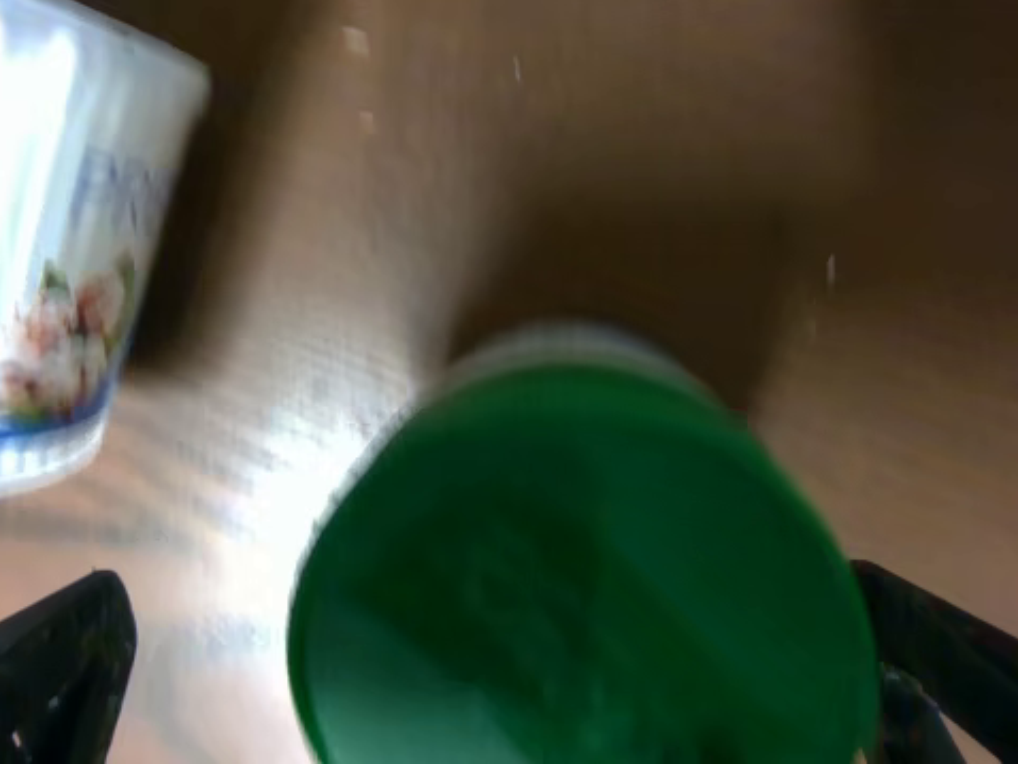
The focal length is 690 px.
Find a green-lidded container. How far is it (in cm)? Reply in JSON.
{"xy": [582, 562], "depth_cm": 7.5}
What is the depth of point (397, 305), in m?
0.159
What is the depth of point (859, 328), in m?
0.146
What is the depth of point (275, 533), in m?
0.172
